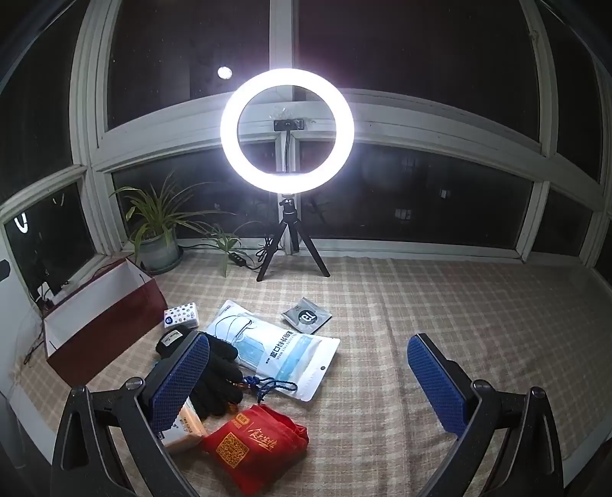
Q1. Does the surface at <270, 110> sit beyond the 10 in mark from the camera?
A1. yes

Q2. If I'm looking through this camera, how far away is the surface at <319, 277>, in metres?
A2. Close to 0.582 m.

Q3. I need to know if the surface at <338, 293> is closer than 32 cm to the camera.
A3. no

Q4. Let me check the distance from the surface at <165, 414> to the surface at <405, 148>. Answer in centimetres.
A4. About 67.4 cm, straight-line.

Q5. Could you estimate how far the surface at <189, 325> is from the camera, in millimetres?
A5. It's roughly 422 mm from the lens.

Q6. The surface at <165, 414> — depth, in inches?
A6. I'd say 2.4 in.

